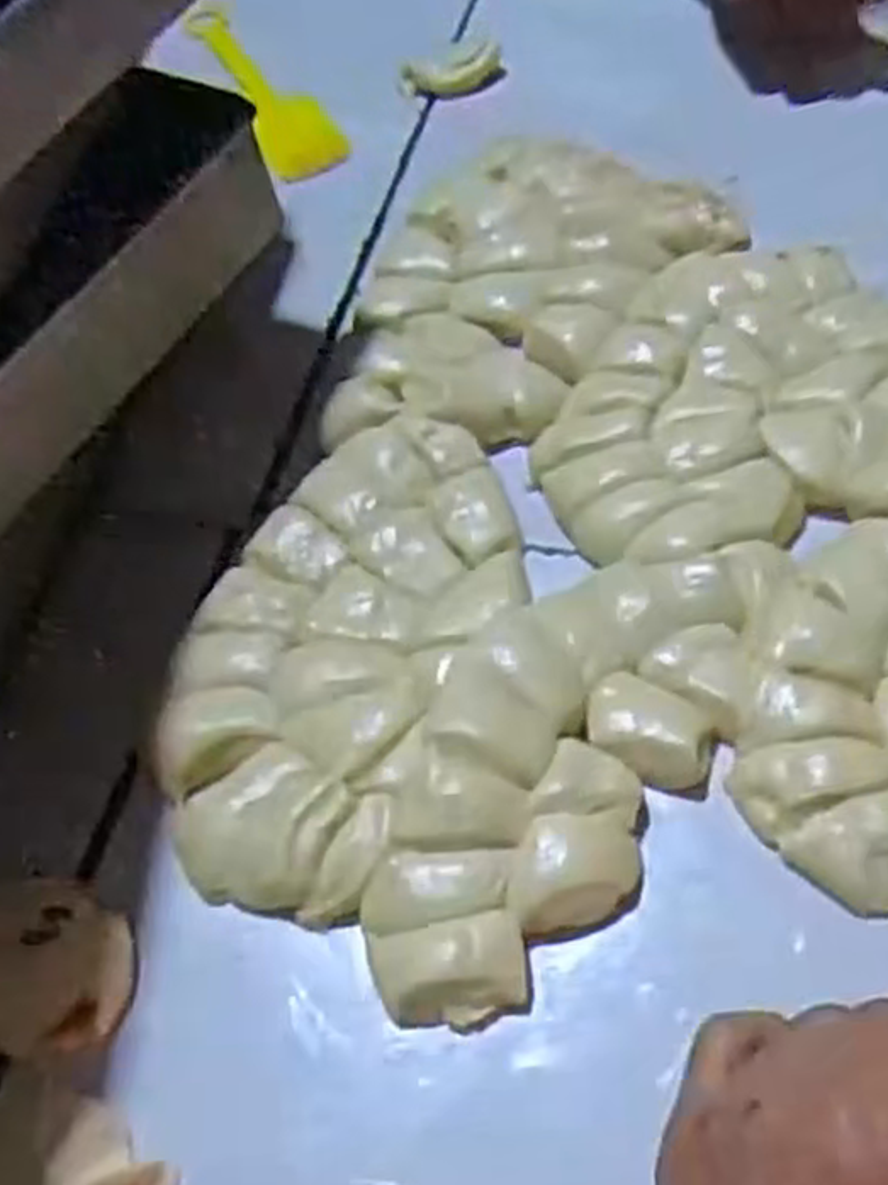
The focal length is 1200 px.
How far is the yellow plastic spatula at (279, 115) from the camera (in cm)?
71.6
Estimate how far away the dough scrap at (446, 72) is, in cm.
70.5
